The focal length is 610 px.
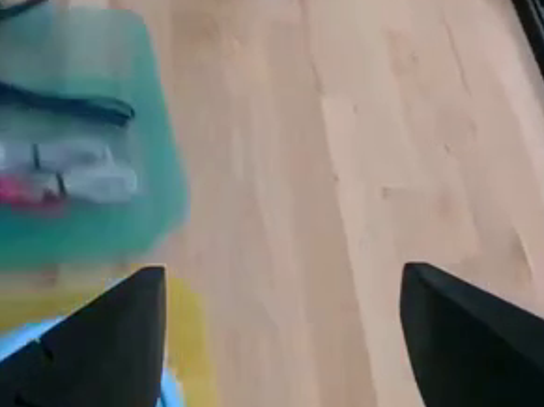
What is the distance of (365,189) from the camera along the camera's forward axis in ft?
1.82

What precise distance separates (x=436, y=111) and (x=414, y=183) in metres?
0.10

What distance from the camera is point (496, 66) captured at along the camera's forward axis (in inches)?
27.89

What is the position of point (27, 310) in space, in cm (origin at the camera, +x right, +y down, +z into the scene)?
(-14.5, 6.3, 34.7)

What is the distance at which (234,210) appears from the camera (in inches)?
19.42

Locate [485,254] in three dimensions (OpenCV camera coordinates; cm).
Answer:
(19.4, 4.7, 57.4)

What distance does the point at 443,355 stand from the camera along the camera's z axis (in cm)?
9.1

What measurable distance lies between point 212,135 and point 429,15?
33.9 centimetres

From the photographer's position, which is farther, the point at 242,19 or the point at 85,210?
the point at 242,19

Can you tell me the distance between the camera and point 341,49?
0.62m

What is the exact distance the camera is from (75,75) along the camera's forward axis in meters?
0.49

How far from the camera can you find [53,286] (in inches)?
16.09

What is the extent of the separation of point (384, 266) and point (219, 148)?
0.17 meters

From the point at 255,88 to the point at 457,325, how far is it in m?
0.49

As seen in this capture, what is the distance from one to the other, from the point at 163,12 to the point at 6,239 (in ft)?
0.88

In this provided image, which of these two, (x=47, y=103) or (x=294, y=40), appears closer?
(x=47, y=103)

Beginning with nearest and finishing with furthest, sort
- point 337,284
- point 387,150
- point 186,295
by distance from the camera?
point 186,295
point 337,284
point 387,150

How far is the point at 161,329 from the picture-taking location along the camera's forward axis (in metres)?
0.10

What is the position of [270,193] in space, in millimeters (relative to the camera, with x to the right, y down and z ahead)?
(-3, -9, 513)

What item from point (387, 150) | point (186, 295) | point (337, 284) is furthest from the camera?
point (387, 150)

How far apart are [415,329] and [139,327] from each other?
1.81 inches

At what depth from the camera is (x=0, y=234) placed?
16.00 inches

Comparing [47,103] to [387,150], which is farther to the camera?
[387,150]
